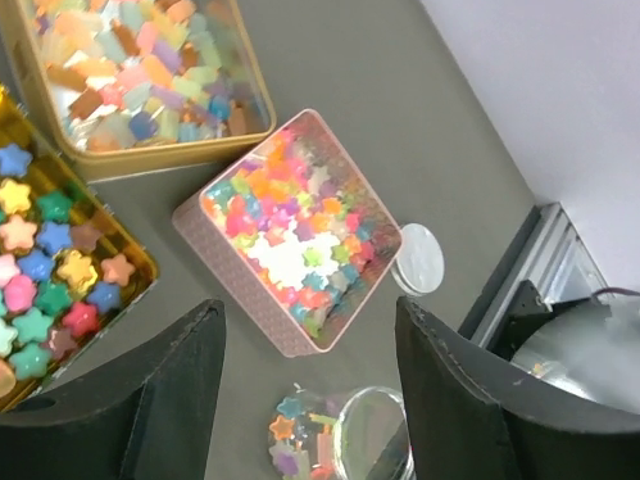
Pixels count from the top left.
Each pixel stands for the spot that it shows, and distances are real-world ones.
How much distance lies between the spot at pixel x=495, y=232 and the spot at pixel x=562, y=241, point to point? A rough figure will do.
19 centimeters

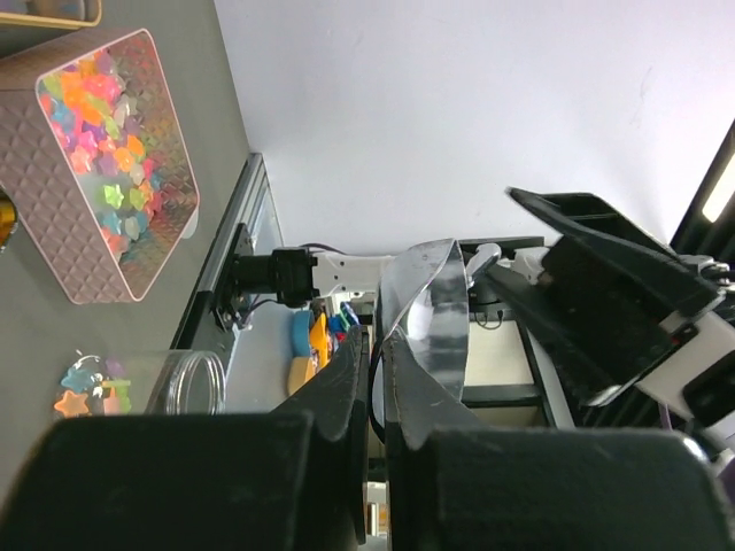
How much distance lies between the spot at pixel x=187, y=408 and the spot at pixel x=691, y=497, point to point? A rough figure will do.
37 centimeters

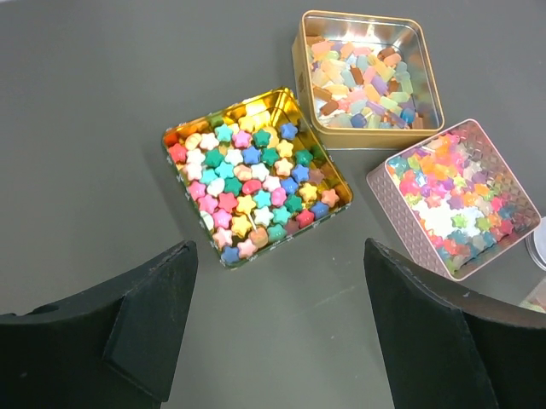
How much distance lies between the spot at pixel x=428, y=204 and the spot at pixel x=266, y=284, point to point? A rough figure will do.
25 centimeters

